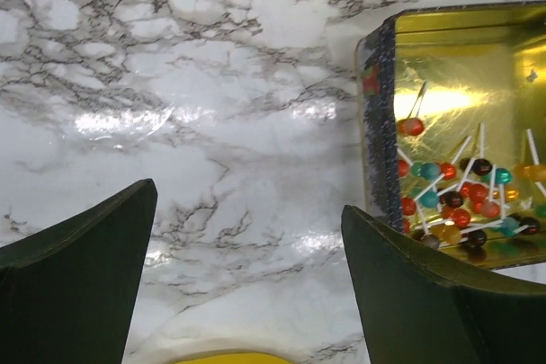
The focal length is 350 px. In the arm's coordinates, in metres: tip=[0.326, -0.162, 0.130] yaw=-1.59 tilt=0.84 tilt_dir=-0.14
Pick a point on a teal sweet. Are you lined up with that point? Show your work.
Teal sweet: at (431, 169)
Where the gripper would land if lowered straight down: (231, 189)
Offset right in the picture: about 0.147 m
Offset up in the picture: about 0.015 m
Picture right, in the arm's axes = (cos(yaw), sin(yaw)) = (cos(-1.59), sin(-1.59)) = (-0.019, -1.000)
Picture up, in the arm's axes = (-sin(yaw), cos(yaw)) = (1.000, -0.019)
Move = offset right * picture right + offset up * picture up = 0.147 * (-0.019, -1.000) + 0.015 * (1.000, -0.019) = (0.012, -0.147) m
Target = tip + move = (0.326, -0.162) + (0.012, -0.147) = (0.338, -0.309) m
Length of the move = sqrt(0.012^2 + (-0.147)^2) = 0.147 m
Lined up (within 0.02 m)? 0.147 >= 0.02, so no
